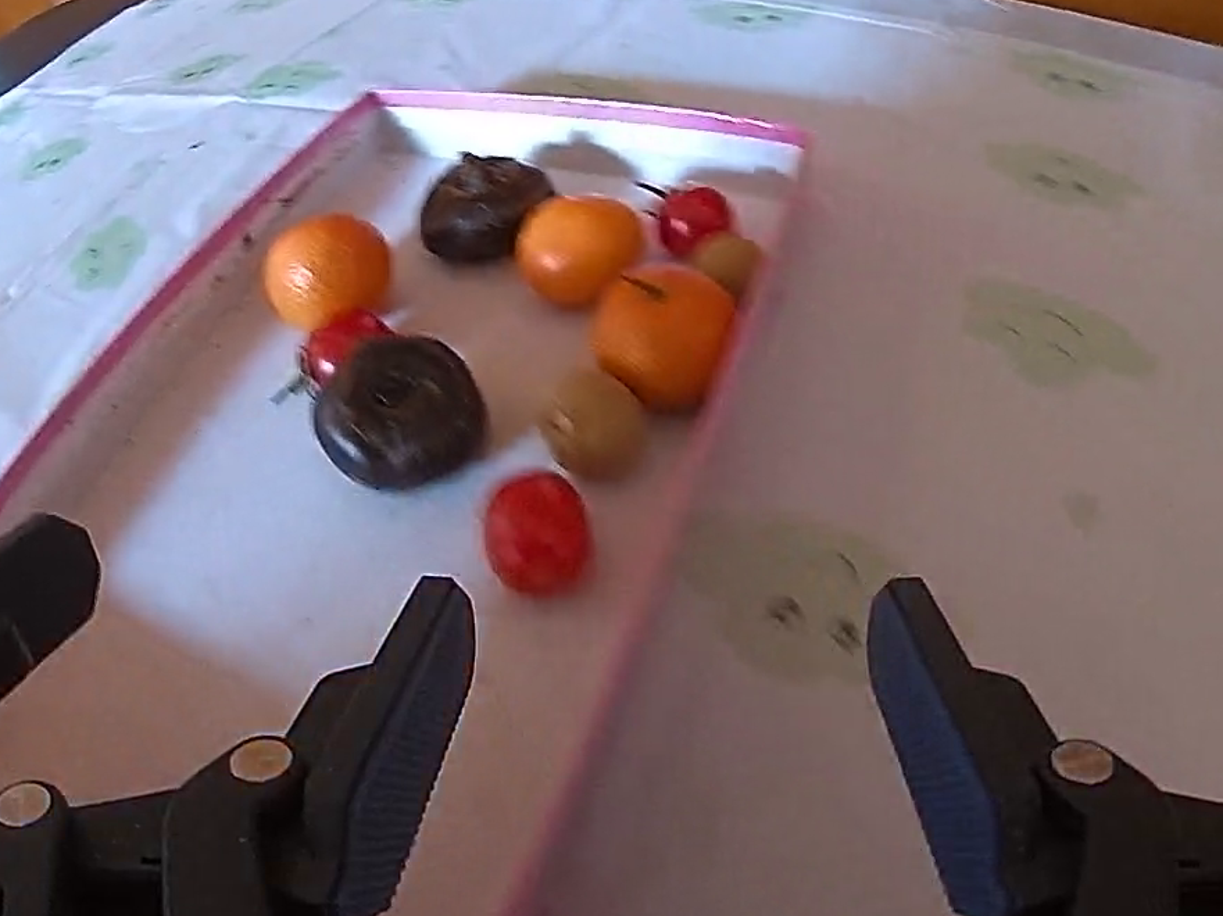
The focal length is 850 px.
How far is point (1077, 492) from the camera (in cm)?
21.1
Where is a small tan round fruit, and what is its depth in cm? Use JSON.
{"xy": [590, 426], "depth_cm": 21.1}
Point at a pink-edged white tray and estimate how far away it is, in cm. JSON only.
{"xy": [251, 571], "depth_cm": 20.4}
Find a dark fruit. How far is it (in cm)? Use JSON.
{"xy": [397, 421], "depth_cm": 20.7}
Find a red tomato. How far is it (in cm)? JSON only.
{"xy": [536, 514], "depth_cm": 18.8}
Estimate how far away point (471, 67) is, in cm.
40.8
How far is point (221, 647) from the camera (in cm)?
18.7
